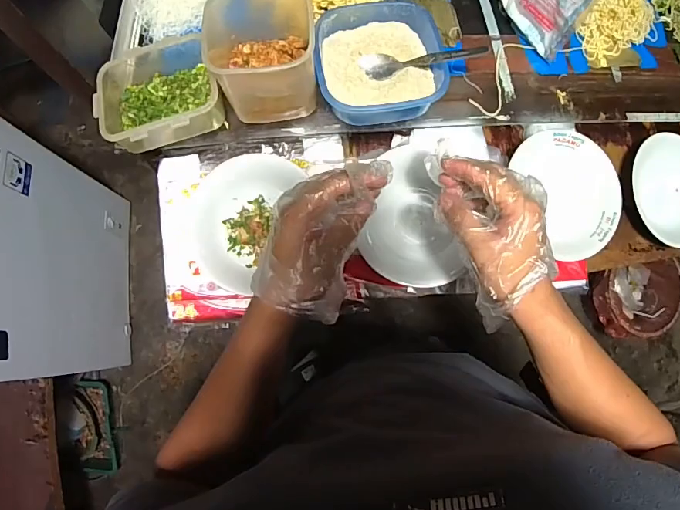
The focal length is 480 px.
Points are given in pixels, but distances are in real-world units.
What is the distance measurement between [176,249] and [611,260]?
1.870 ft

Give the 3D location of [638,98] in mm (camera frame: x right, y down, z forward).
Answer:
(354, -173, 460)

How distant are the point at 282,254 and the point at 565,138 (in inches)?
15.01

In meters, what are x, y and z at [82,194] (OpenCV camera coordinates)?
(-0.709, -0.148, 1.170)

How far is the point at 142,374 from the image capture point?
55.93 inches

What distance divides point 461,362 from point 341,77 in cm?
29.1

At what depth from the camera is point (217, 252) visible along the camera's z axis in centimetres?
55.6

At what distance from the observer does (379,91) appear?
43.2 cm

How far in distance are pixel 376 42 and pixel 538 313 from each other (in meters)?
0.302

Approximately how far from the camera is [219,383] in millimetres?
385

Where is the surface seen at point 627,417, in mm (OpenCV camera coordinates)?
(245, 149, 342)

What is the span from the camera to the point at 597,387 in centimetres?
35.1

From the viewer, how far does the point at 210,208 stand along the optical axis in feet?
1.836

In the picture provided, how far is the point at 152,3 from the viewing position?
0.455 meters

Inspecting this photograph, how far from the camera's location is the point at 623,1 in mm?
426

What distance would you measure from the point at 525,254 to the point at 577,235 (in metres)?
0.228

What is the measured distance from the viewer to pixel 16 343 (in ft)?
2.709

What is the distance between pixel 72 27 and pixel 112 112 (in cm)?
9.9
